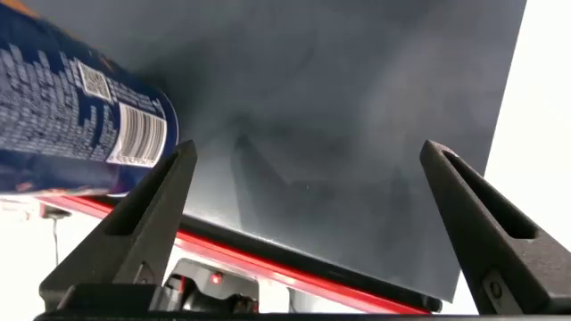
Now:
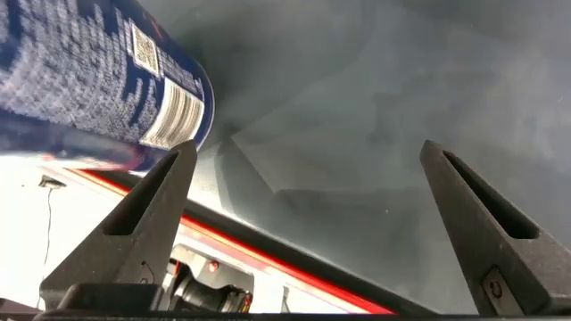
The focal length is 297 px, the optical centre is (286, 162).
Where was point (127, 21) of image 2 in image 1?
[72, 60]
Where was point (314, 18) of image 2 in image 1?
[258, 33]
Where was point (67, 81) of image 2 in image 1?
[23, 116]
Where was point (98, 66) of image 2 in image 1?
[50, 100]
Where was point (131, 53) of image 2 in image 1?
[80, 86]
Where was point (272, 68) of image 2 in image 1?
[225, 82]
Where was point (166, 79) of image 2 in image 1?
[120, 104]
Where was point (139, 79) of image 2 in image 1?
[93, 107]
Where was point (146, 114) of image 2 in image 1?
[107, 136]
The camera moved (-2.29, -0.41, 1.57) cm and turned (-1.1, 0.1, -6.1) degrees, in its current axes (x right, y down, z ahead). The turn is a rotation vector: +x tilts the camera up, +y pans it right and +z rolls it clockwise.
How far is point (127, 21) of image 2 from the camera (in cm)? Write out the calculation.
Match in image 1: (72, 60)
Lens distortion: small
With the camera's turn undone = (72, 60) rotated by (1.1, -0.1, 6.1) degrees = (82, 31)
Disparity in x = 82 − 127 = -45 px
Pixels from centre = 82 − 286 = -204 px
Depth = (focal length × move right − pixels from centre × move ahead) / disparity = (297 × (-2.29) − (-204) × 1.57) / (-45) = (-680.13 − (-320.28)) / (-45) = -359.85 / (-45) = 8.0 cm
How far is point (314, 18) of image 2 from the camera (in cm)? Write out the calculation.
Match in image 1: (258, 33)
Lens distortion: small
With the camera's turn undone = (258, 33) rotated by (1.1, -0.1, 6.1) degrees = (272, 24)
Disparity in x = 272 − 314 = -42 px
Pixels from centre = 272 − 286 = -14 px
Depth = (focal length × move right − pixels from centre × move ahead) / disparity = (297 × (-2.29) − (-14) × 1.57) / (-42) = (-680.13 − (-21.98)) / (-42) = -658.15 / (-42) = 15.7 cm
